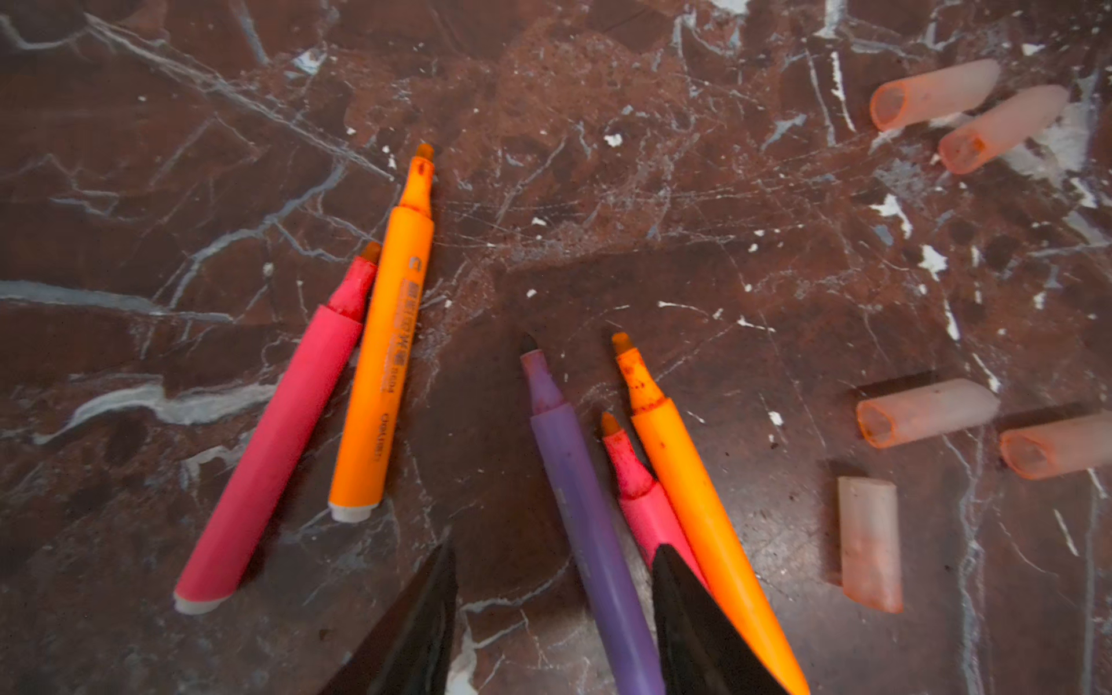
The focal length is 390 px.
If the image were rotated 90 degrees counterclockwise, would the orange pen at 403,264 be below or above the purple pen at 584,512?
below
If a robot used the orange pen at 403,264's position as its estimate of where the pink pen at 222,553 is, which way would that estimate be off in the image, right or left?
right
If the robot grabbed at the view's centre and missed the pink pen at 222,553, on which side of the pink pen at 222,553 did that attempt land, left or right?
right
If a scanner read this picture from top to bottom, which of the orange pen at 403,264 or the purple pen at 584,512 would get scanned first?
the orange pen
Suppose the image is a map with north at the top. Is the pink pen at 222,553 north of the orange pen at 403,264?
no
